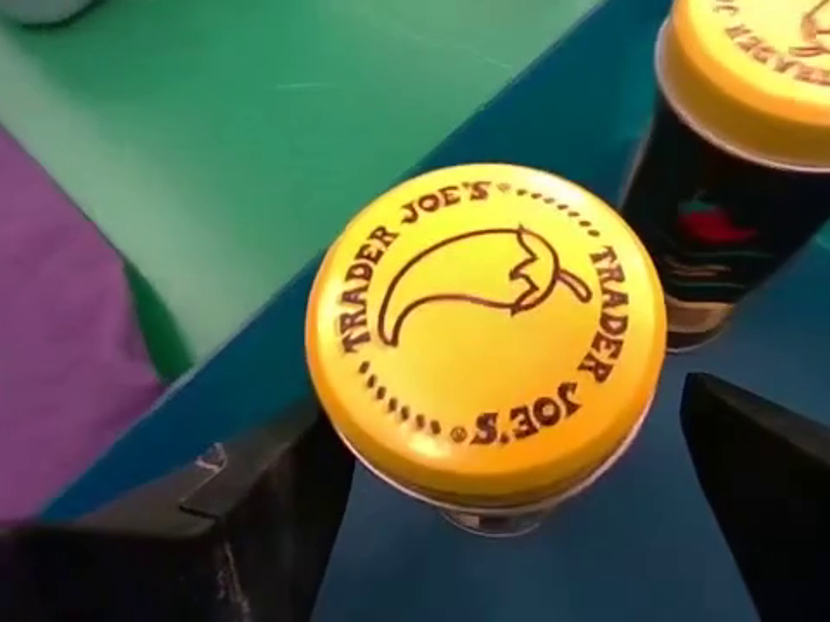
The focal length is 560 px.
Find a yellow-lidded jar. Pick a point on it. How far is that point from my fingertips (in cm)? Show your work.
Where the fingertips would meet: at (536, 404), depth ≈ 10.9 cm
Yellow-lidded jar: at (486, 310), depth ≈ 7.4 cm
Ahead = object depth - fingertip depth = 7.4 - 10.9 = -3.5 cm
Right of the fingertips ≈ -1.0 cm
Down from the fingertips ≈ -1.8 cm
Distance = √(ahead² + right² + down²) = √((-3.5)² + (-1.0)² + (-1.8)²) = 4.1 cm
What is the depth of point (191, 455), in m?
0.13
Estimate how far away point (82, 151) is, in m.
0.23
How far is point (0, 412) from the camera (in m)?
0.18
